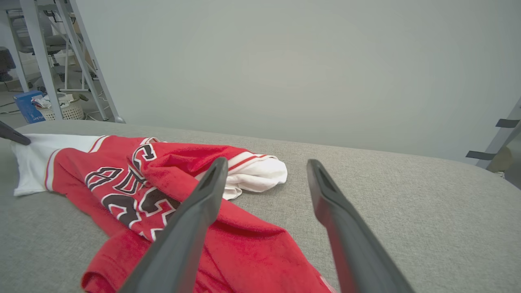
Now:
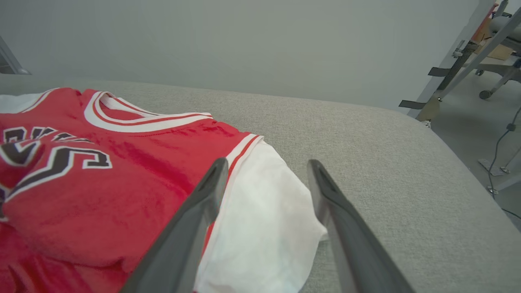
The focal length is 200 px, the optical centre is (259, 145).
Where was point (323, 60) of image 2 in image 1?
[383, 113]
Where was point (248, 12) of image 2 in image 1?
[314, 75]
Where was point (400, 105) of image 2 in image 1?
[467, 155]
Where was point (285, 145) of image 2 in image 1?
[371, 197]
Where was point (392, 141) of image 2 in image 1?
[476, 196]
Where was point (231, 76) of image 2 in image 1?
[292, 127]
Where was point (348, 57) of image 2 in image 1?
[409, 110]
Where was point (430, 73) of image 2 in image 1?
[497, 125]
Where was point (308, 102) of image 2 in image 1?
[379, 154]
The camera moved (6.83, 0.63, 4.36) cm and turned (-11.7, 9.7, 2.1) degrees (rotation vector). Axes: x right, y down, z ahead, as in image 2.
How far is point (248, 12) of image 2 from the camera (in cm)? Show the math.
In image 1: (314, 75)
Lens distortion: small
Corrected for the turn = (314, 75) rotated by (11.7, -9.7, -2.1) degrees = (279, 27)
Shift in x = 279 − 248 = 31 px
Pixels from centre = 279 − 259 = 20 px
Depth = (focal length × move right − pixels from centre × move ahead) / shift = (200 × 6.83 − 20 × 4.36) / 31 = (1366 − 87.2) / 31 = 1278.8 / 31 = 41.3 cm
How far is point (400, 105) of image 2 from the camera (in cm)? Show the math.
In image 1: (467, 155)
Lens distortion: too large to triangulate
Estimated depth ≈ 52.0 cm
